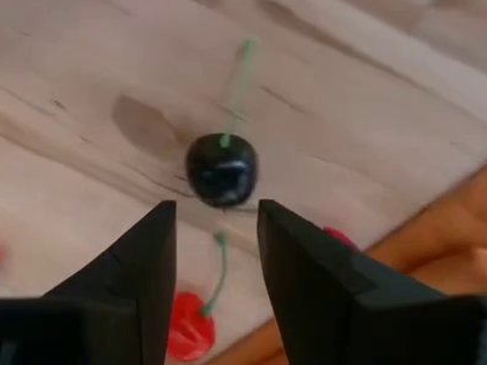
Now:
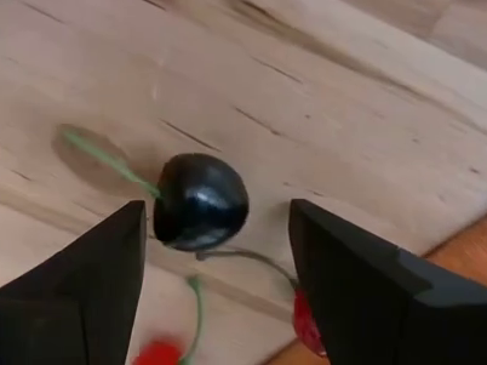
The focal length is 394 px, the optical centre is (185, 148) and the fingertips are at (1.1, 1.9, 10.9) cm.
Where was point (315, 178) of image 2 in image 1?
[322, 145]
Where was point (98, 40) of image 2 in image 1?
[157, 30]
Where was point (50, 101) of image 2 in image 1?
[114, 78]
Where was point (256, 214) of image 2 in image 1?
[272, 175]
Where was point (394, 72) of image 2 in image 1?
[386, 60]
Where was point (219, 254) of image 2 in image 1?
[240, 210]
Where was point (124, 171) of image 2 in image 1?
[167, 137]
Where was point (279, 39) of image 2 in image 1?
[298, 33]
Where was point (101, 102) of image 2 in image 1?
[155, 79]
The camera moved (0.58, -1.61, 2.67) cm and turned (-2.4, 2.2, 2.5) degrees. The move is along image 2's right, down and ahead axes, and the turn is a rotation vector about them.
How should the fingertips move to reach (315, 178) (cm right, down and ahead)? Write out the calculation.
In image 1: (322, 145)
Lens distortion: small
With the camera's turn undone = (322, 145) rotated by (2.4, -2.2, -2.5) degrees = (305, 123)
Shift in y = 123 − 178 = -55 px
Pixels from centre = 123 − 148 = -25 px
Depth = (focal length × move down − pixels from centre × move ahead) ÷ shift = (394 × (-1.61) − (-25) × 2.67) ÷ (-55) = (-634.34 − (-66.75)) ÷ (-55) = -567.59 ÷ (-55) = 10.3 cm
Right of the camera = (x − centre x) × depth ÷ focal length = (315 − 185) × 10.3 ÷ 394 = 3.4 cm
Down from the camera = (y − centre y) × depth ÷ focal length = (178 − 148) × 10.3 ÷ 394 = 0.8 cm
Offset = (right, down, depth) − fingertips = (3.4, 0.8, 10.3) − (1.1, 1.9, 10.9) = (2.3, -1.1, -0.6) cm
Between the fingers? maybe
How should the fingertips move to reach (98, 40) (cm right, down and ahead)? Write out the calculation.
In image 1: (157, 30)
Lens distortion: small
With the camera's turn undone = (157, 30) rotated by (2.4, -2.2, -2.5) degrees = (136, 13)
Shift in x = 136 − 98 = 38 px
Pixels from centre = 136 − 185 = -49 px
Depth = (focal length × move right − pixels from centre × move ahead) ÷ shift = (394 × 0.58 − (-49) × 2.67) ÷ 38 = (228.52 − (-130.83)) ÷ 38 = 359.35 ÷ 38 = 9.5 cm
Right of the camera = (x − centre x) × depth ÷ focal length = (98 − 185) × 9.5 ÷ 394 = -2.1 cm
Down from the camera = (y − centre y) × depth ÷ focal length = (40 − 148) × 9.5 ÷ 394 = -2.6 cm
Offset = (right, down, depth) − fingertips = (-2.1, -2.6, 9.5) − (1.1, 1.9, 10.9) = (-3.2, -4.5, -1.4) cm
Between the fingers? no
